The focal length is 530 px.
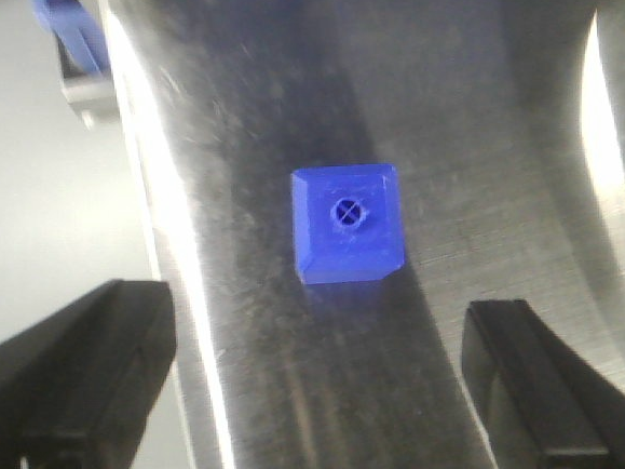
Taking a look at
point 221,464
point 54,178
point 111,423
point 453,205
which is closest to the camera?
point 111,423

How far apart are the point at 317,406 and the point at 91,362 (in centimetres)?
20.5

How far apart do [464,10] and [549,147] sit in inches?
3.82

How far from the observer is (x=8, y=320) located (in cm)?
99.4

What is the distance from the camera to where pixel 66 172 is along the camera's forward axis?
103.3 centimetres

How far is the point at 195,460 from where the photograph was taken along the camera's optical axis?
0.882 feet

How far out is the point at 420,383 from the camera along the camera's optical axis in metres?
0.278

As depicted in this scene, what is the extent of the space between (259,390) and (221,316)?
4.3 cm

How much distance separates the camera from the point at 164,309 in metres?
0.109

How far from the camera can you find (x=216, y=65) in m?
0.308

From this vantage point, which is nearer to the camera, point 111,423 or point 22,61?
point 111,423

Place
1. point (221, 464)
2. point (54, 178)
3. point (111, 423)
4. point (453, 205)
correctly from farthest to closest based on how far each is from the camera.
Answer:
1. point (54, 178)
2. point (453, 205)
3. point (221, 464)
4. point (111, 423)

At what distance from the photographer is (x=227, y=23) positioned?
311 mm

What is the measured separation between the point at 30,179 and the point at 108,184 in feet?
0.489

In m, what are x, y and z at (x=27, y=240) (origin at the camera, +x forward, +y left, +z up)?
(1.019, 0.538, -0.010)

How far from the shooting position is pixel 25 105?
3.431 ft

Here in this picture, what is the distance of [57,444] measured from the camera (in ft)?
0.237

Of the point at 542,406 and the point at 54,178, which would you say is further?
the point at 54,178

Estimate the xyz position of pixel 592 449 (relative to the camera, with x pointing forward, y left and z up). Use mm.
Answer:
(73, -37, -28)

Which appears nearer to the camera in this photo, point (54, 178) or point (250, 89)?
point (250, 89)

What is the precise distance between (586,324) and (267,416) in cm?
17.1

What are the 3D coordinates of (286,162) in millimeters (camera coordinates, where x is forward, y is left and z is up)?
(300, 15, 41)

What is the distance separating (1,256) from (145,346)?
1.071 meters
